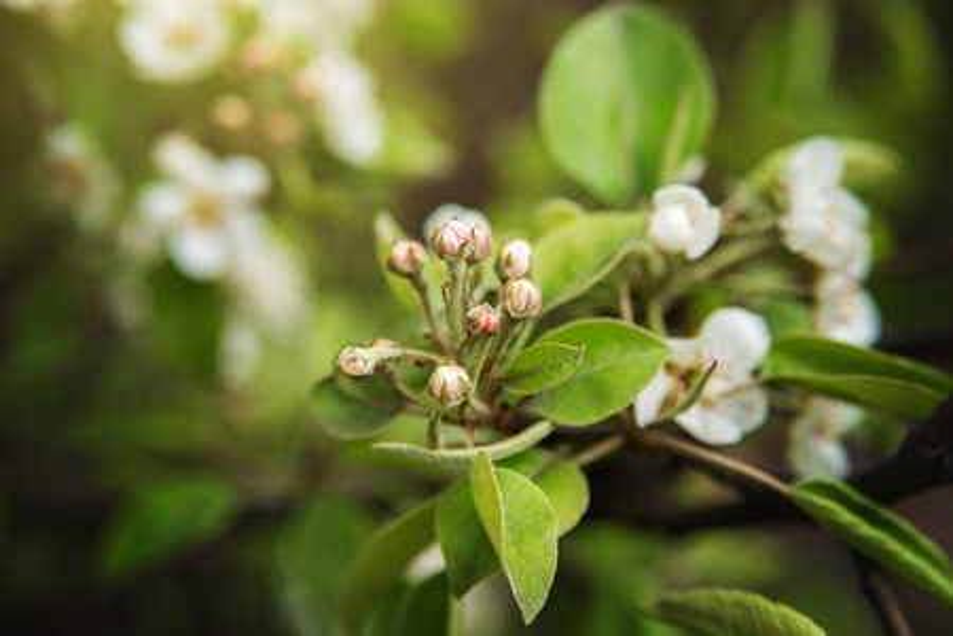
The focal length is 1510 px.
Work out how far the thin stalk at pixel column 710, row 461 is from the camera's viewpoint. Use inches. Round it.
Answer: 12 inches
How far away from the viewer does the cluster of flower buds at pixel column 369, row 357 sit, in inches? Round it.
Answer: 11 inches
What is the depth value of the green leaf at pixel column 469, row 452, in inches? Round it.
Answer: 10 inches
Looking at this photo, is the surface at column 151, row 541 farther from the camera than the small green leaflet at pixel column 517, row 531? Yes or no?
Answer: yes
Which object, the surface at column 253, row 121 or the surface at column 759, row 350, has more distance to the camera?
Answer: the surface at column 253, row 121
How far is the blurred white blossom at pixel column 725, row 382 from me, looking through this camera, in inches? Round it.
Answer: 12 inches
How far from the camera would you say the surface at column 178, row 68 is, in inches? Round it.
Answer: 16 inches
